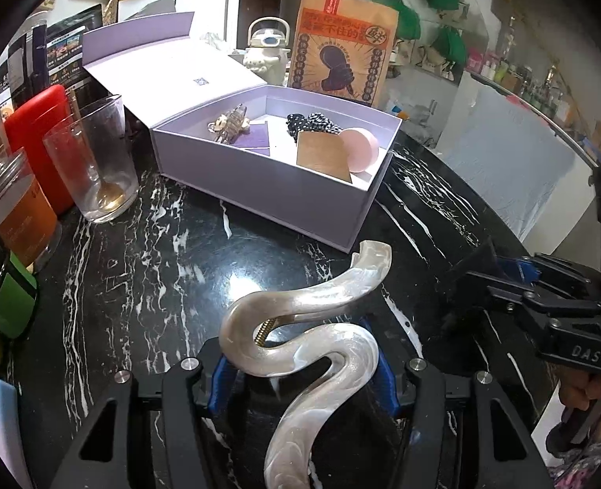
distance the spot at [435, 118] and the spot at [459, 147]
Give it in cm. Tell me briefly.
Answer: A string stretched from the spot at [435, 118] to the spot at [459, 147] would measure 148.0 centimeters.
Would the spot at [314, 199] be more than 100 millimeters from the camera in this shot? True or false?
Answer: True.
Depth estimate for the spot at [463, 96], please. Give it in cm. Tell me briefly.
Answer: The spot at [463, 96] lies at roughly 114.8 centimeters from the camera.
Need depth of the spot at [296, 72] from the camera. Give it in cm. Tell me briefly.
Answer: The distance between the lens and the spot at [296, 72] is 31.1 centimeters.
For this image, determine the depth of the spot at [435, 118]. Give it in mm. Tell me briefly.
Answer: The distance between the lens and the spot at [435, 118] is 1733 millimeters.
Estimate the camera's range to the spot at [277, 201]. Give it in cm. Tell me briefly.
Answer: Seen from the camera, the spot at [277, 201] lies at a depth of 18.5 centimeters.
